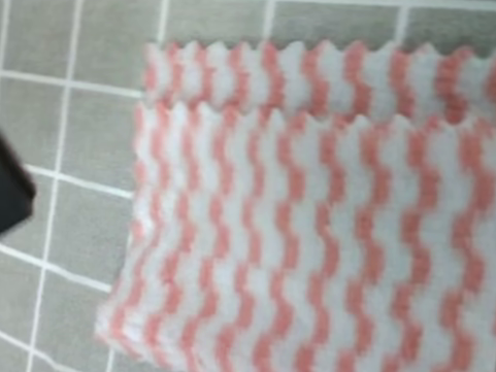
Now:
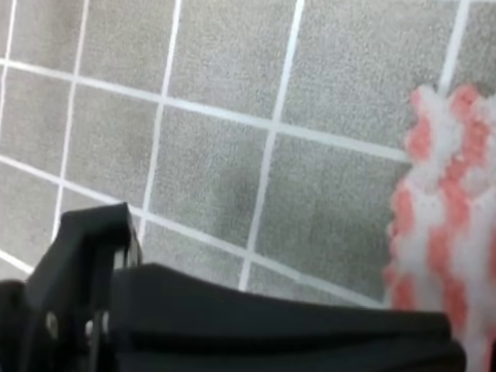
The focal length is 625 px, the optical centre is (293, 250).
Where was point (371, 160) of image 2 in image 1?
[128, 100]
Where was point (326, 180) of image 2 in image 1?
[102, 117]
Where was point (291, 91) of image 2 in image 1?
[80, 58]
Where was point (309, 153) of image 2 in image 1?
[92, 99]
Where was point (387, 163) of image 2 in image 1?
[137, 101]
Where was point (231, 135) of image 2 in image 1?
[44, 92]
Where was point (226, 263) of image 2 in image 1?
[44, 184]
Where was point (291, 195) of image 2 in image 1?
[83, 130]
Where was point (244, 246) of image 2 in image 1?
[56, 170]
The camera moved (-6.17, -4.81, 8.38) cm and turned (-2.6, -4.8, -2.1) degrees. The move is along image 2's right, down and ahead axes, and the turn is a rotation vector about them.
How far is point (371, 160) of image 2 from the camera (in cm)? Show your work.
Same point in image 1: (128, 100)
Lens distortion: small
Corrected for the turn = (128, 100) rotated by (2.6, 4.8, 2.1) degrees = (187, 68)
Shift in x = 187 − 371 = -184 px
Pixels from centre = 187 − 293 = -106 px
Depth = (focal length × move right − pixels from centre × move ahead) ÷ shift = (625 × (-6.17) − (-106) × 8.38) ÷ (-184) = (-3856.25 − (-888.28)) ÷ (-184) = -2967.97 ÷ (-184) = 16.1 cm
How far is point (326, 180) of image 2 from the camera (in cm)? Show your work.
Same point in image 1: (102, 117)
Lens distortion: small
Corrected for the turn = (102, 117) rotated by (2.6, 4.8, 2.1) degrees = (162, 84)
Shift in x = 162 − 326 = -164 px
Pixels from centre = 162 − 293 = -131 px
Depth = (focal length × move right − pixels from centre × move ahead) ÷ shift = (625 × (-6.17) − (-131) × 8.38) ÷ (-164) = (-3856.25 − (-1097.78)) ÷ (-164) = -2758.47 ÷ (-164) = 16.8 cm
